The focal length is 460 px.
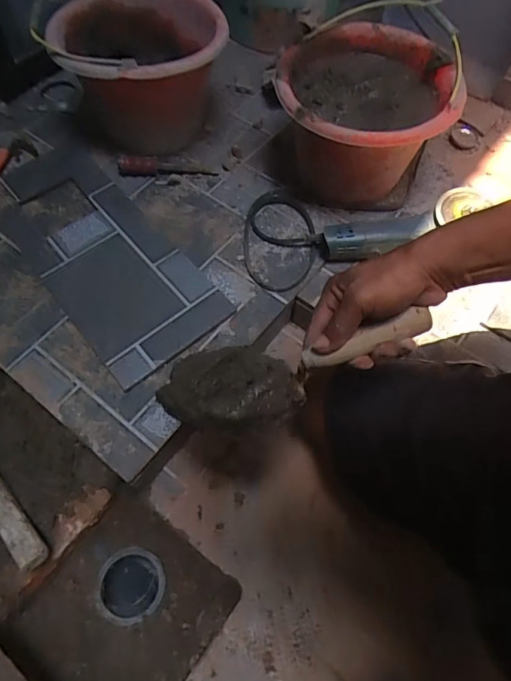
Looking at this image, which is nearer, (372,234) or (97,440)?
(97,440)

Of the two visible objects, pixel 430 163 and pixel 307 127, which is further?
pixel 430 163

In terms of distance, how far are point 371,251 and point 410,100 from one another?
25.8 centimetres

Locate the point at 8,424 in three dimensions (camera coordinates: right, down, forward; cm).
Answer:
(-35.5, 12.0, 66.4)

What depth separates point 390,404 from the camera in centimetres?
60.5

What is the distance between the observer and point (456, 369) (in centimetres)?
54.7

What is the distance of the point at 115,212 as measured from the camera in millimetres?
805

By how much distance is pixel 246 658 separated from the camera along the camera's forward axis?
1.972 feet

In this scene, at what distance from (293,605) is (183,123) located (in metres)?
0.814

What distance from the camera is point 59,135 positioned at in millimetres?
899

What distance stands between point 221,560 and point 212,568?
22mm

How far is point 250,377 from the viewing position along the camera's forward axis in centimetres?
46.4

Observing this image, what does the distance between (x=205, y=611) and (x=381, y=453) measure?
1.050 ft

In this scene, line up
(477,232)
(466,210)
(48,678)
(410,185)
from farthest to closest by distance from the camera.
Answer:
(410,185) > (466,210) > (48,678) > (477,232)

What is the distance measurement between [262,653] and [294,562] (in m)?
0.113

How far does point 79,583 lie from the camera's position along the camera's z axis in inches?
25.34

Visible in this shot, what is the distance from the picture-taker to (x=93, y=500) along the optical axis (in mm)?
641

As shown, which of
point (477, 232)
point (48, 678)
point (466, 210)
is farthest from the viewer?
point (466, 210)

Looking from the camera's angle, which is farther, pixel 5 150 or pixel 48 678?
pixel 5 150

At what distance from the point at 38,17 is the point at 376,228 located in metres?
0.677

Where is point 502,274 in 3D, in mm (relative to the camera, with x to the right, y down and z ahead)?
(221, -59, 415)

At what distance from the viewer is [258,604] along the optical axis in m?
0.627

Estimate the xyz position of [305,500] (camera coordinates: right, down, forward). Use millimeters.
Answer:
(72, 230, 673)
